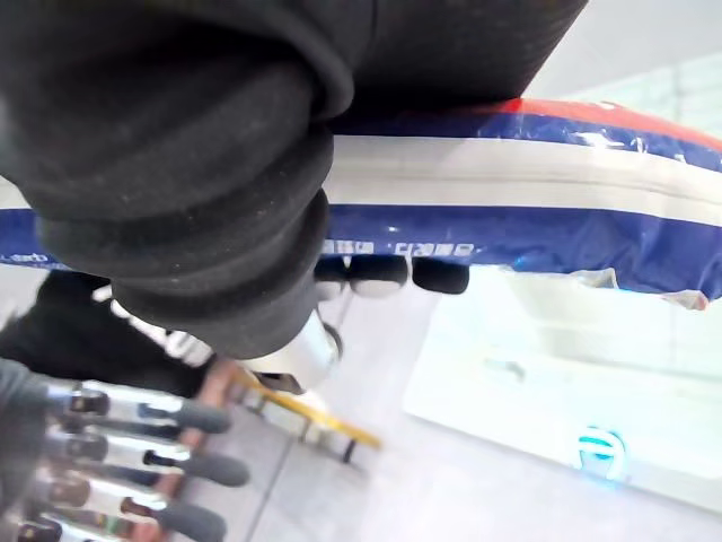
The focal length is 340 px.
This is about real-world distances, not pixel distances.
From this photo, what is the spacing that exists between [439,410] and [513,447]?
4.17 inches

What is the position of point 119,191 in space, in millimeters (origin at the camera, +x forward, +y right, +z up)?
(64, -44, 17)

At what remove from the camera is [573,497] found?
1.170 ft

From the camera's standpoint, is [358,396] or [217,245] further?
[358,396]

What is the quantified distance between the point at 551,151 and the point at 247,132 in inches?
2.83

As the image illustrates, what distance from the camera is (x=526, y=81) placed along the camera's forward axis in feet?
0.247

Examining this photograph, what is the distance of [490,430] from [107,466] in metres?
0.408

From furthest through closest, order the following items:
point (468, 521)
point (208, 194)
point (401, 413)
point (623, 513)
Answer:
point (401, 413), point (468, 521), point (623, 513), point (208, 194)

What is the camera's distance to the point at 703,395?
32.9 cm

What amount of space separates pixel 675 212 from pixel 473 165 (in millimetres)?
59

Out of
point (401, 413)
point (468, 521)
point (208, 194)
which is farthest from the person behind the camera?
point (401, 413)

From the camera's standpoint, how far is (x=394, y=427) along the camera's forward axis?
1.721 feet

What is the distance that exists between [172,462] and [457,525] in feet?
1.192

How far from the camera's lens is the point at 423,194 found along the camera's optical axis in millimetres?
86

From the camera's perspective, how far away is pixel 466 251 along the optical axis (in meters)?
0.094

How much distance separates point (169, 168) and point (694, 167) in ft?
0.446

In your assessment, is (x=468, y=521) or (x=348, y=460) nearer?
(x=468, y=521)

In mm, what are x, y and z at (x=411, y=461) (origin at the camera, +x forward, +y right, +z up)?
(482, 83, -252)

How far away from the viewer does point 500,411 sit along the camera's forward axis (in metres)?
0.439

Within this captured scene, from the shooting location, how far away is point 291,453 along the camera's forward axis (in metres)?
0.618

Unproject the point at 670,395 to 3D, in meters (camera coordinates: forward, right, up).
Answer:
(0.345, 0.326, -0.116)

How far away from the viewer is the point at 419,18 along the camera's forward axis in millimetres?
57
